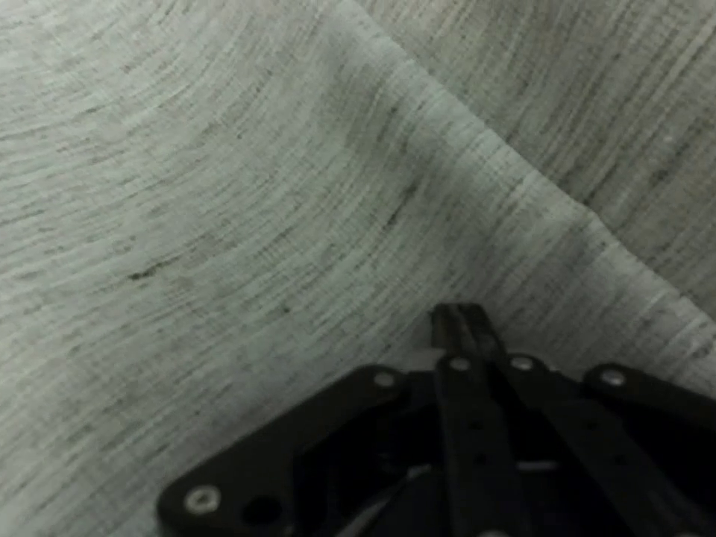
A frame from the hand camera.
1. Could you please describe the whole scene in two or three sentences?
A pale grey fabric with fine darker streaks fills most of the view, with a fold running diagonally down towards the right. A black mechanical gripper with visible screws reaches in from the bottom edge, its fingertips close together near the fabric.
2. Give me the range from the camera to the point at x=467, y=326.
149 mm
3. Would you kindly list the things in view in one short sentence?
A streaked grey cloth and a black gripper are in view.
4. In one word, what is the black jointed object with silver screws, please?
Gripper
